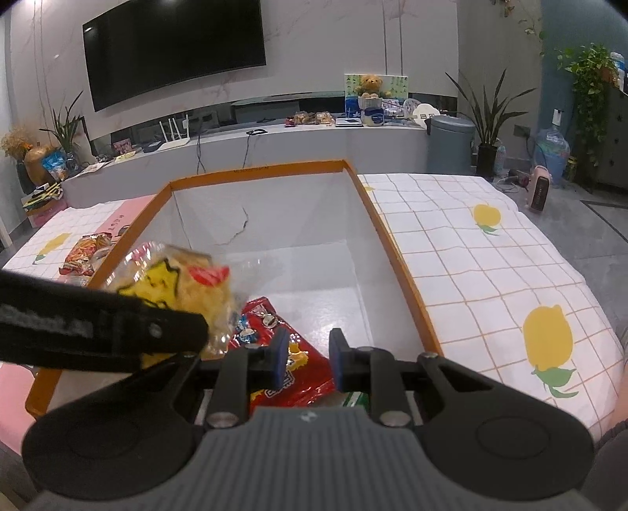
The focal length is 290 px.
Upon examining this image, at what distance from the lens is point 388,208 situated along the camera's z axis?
1.539 ft

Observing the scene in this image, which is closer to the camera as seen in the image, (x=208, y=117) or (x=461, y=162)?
(x=461, y=162)

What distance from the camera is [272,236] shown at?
14.22 inches

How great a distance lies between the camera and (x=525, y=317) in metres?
0.266

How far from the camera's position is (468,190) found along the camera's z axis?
1.715ft

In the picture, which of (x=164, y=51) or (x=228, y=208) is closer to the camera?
(x=228, y=208)

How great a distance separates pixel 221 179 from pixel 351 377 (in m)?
0.277

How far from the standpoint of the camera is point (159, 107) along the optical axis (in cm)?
149.5

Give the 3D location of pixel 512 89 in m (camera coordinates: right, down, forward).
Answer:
(1.365, -1.192, 1.374)

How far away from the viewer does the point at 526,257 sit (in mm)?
346

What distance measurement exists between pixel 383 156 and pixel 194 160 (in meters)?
1.040

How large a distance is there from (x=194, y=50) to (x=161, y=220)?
1566mm

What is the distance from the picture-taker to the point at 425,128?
1381 millimetres

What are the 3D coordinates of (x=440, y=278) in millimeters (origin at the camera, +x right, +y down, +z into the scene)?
(156, 15, 329)

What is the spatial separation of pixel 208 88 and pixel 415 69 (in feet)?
4.075

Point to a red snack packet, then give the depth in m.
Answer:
(310, 375), 0.206 m

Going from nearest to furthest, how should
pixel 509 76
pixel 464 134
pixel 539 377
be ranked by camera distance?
pixel 539 377, pixel 464 134, pixel 509 76

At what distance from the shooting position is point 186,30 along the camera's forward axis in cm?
113.8
